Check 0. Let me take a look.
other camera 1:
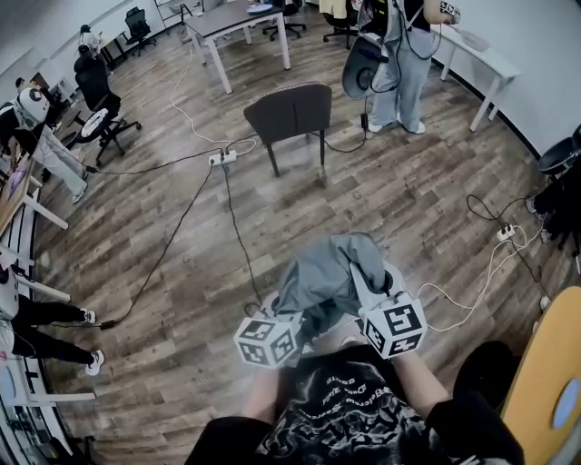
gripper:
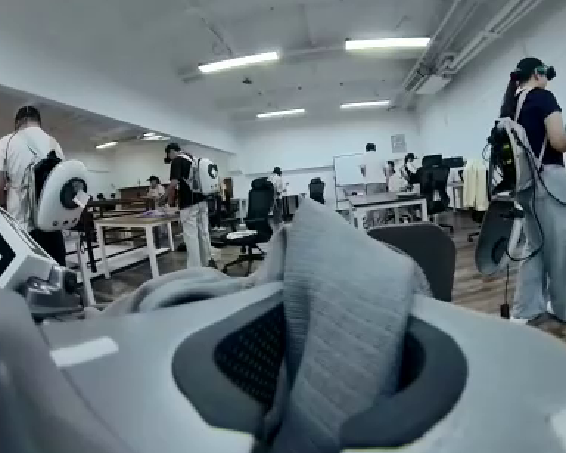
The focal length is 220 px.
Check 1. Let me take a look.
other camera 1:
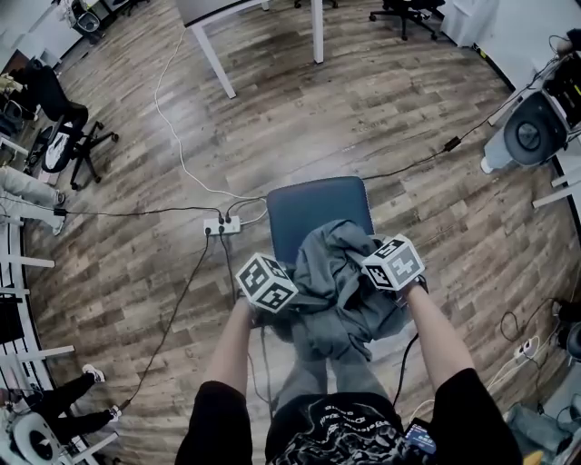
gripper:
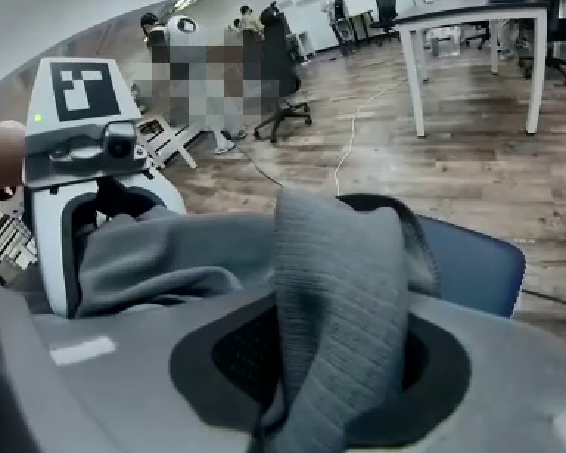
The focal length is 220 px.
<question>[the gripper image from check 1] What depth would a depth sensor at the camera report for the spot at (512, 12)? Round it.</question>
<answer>~1 foot</answer>
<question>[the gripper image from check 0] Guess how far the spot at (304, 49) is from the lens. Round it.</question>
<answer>~10 feet</answer>
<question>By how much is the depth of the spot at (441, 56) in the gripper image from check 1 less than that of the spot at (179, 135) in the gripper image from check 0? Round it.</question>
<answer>8 feet</answer>
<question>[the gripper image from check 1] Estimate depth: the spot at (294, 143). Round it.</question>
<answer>~6 feet</answer>
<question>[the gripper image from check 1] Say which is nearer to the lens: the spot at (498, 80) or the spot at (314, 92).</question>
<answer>The spot at (498, 80)</answer>
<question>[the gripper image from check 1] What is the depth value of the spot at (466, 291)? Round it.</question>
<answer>~1 foot</answer>
